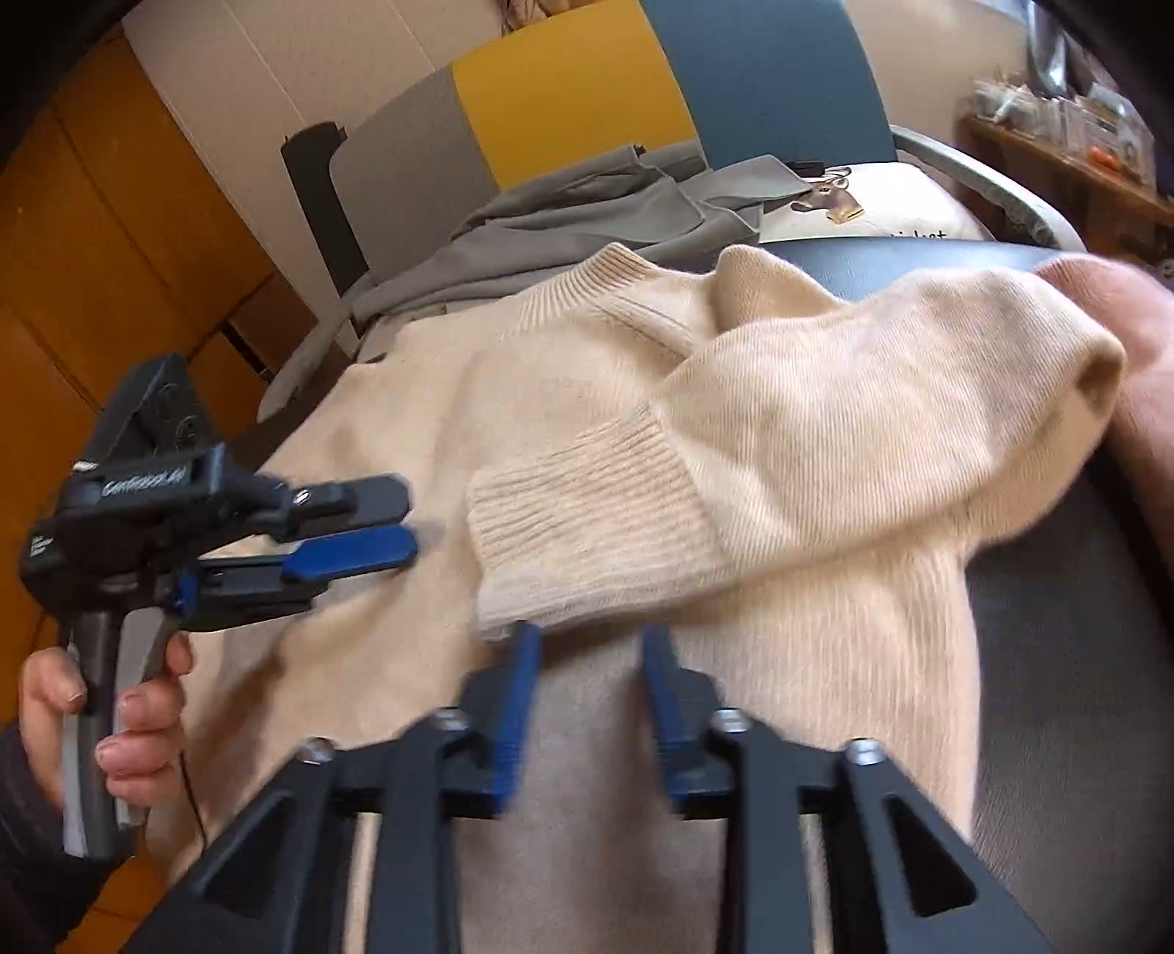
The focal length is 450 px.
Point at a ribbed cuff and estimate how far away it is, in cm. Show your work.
Pixel: (593, 528)
Endpoints: (483, 574), (695, 490)
Span in the image = √((695 − 483)² + (574 − 490)²) = 228 px
Real span ≈ 7.7 cm
Depth = focal length × real span / span in the image = 450 × 7.7 / 228 = 15.2 cm
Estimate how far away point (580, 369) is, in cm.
22.2
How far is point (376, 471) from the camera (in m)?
0.240
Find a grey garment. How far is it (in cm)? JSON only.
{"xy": [662, 203], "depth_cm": 55.6}
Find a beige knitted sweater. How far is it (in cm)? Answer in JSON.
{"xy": [772, 468], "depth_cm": 13.8}
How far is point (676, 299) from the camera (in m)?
0.235
